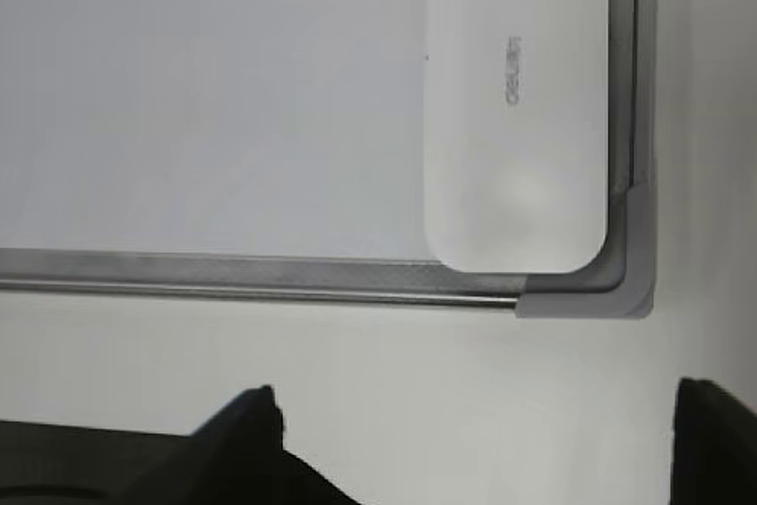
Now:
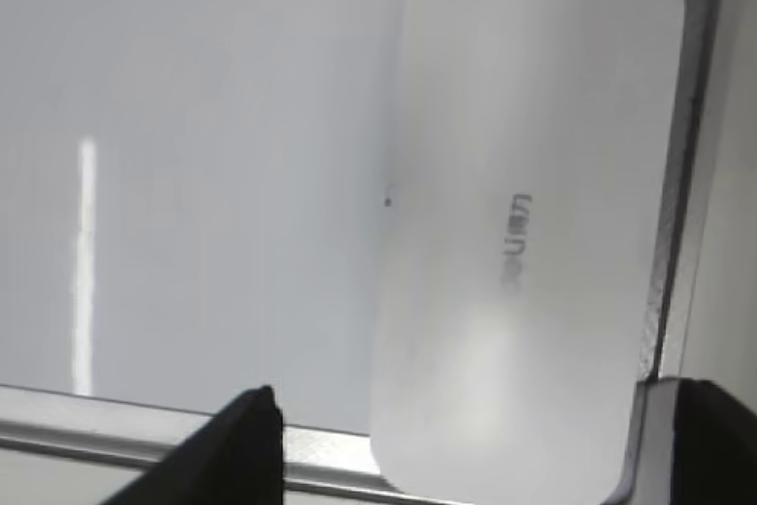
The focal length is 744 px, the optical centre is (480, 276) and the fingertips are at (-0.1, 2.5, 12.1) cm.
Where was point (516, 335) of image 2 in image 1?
[519, 137]
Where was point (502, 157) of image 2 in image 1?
[498, 11]
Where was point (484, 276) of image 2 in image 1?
[492, 94]
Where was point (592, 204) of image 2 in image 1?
[564, 36]
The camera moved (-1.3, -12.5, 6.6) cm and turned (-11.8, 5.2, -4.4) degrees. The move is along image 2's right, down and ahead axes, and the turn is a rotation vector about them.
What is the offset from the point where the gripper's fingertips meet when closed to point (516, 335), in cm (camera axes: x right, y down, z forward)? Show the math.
Match in image 1: (519, 137)
Lens distortion: small
Corrected for the turn = (519, 137) rotated by (11.8, -5.2, 4.4) degrees = (469, -29)
Disparity in y = -29 - 335 = -364 px
Pixels from centre = -29 - 276 = -305 px
Depth = (focal length * move down - pixels from centre * move ahead) / disparity = (744 * (-12.5) - (-305) * 6.6) / (-364) = (-9300 - (-2013)) / (-364) = -7287 / (-364) = 20.0 cm
Right of the camera = (x - centre x) * depth / focal length = (516 - 480) * 20.0 / 744 = 1.0 cm
Down from the camera = (y - centre y) * depth / focal length = (335 - 276) * 20.0 / 744 = 1.6 cm
Offset = (right, down, depth) - fingertips = (1.0, 1.6, 20.0) - (-0.1, 2.5, 12.1) = (1.1, -0.9, 7.9) cm
Between the fingers? no
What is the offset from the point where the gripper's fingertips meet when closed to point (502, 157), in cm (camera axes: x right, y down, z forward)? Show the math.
Match in image 1: (498, 11)
Lens distortion: small
Corrected for the turn = (498, 11) rotated by (11.8, -5.2, 4.4) degrees = (457, -179)
Disparity in y = -179 - 157 = -336 px
Pixels from centre = -179 - 276 = -455 px
Depth = (focal length * move down - pixels from centre * move ahead) / disparity = (744 * (-12.5) - (-455) * 6.6) / (-336) = (-9300 - (-3003)) / (-336) = -6297 / (-336) = 18.7 cm
Right of the camera = (x - centre x) * depth / focal length = (502 - 480) * 18.7 / 744 = 0.6 cm
Down from the camera = (y - centre y) * depth / focal length = (157 - 276) * 18.7 / 744 = -3.0 cm
Offset = (right, down, depth) - fingertips = (0.6, -3.0, 18.7) - (-0.1, 2.5, 12.1) = (0.7, -5.5, 6.6) cm
Between the fingers? no
